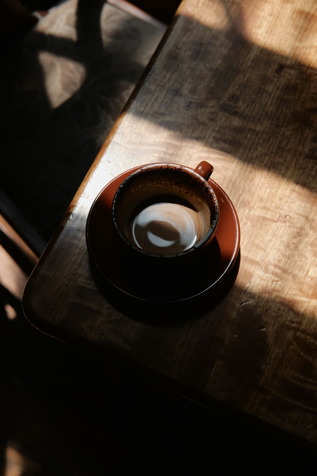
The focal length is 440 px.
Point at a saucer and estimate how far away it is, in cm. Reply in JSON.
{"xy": [153, 277], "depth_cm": 40.8}
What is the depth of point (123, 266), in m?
0.411
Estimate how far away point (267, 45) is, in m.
0.514
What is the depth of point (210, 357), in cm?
40.2
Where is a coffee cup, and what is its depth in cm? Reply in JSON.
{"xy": [165, 211], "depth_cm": 41.2}
